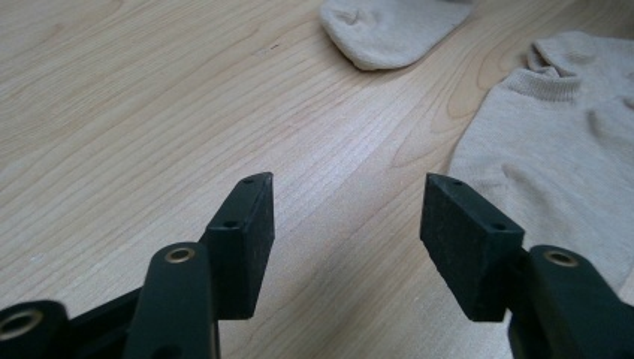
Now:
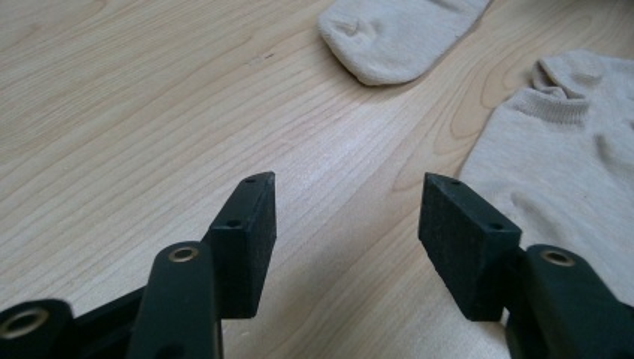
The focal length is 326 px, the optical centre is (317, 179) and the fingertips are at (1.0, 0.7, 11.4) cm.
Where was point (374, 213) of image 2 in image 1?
[373, 187]
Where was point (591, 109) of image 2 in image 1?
[583, 87]
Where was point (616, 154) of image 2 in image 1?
[607, 129]
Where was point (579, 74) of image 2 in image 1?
[572, 54]
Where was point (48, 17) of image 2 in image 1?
[71, 17]
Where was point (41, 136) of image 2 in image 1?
[69, 124]
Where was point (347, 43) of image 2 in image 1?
[347, 31]
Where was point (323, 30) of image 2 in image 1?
[324, 19]
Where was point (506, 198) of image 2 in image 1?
[497, 169]
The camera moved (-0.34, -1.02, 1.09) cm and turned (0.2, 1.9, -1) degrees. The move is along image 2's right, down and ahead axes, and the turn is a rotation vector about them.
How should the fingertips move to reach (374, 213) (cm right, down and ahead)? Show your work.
Match in image 1: (373, 187)
Lens distortion: small
With the camera's turn undone = (373, 187) rotated by (-0.2, -1.9, 1) degrees = (362, 189)
Disparity in y = 189 - 213 = -24 px
Pixels from centre = 189 - 179 = 10 px
Depth = (focal length · move down - pixels from centre · move ahead) / disparity = (326 · (-1.02) - 10 · 1.09) / (-24) = (-332.52 - 10.9) / (-24) = -343.42 / (-24) = 14.3 cm
Right of the camera = (x - centre x) · depth / focal length = (374 - 317) · 14.3 / 326 = 2.5 cm
Down from the camera = (y - centre y) · depth / focal length = (213 - 179) · 14.3 / 326 = 1.5 cm
From the fingertips = (right, down, depth) - fingertips = (2.5, 1.5, 14.3) - (1.0, 0.7, 11.4) = (1.5, 0.8, 2.9) cm
If I closed now, would that point be between the fingertips? no
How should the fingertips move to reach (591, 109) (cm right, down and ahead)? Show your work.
Match in image 1: (583, 87)
Lens distortion: small
With the camera's turn undone = (583, 87) rotated by (-0.2, -1.9, 1) degrees = (567, 95)
Disparity in x = 567 - 591 = -24 px
Pixels from centre = 567 - 317 = 250 px
Depth = (focal length · move right - pixels from centre · move ahead) / disparity = (326 · (-0.34) - 250 · 1.09) / (-24) = (-110.84 - 272.5) / (-24) = -383.34 / (-24) = 16.0 cm
Right of the camera ≈ 13.6 cm
Down from the camera ≈ -3.5 cm
From the fingertips = (right, down, depth) - fingertips = (13.6, -3.5, 16.0) - (1.0, 0.7, 11.4) = (12.6, -4.2, 4.6) cm
If I closed now, would that point be between the fingertips? no
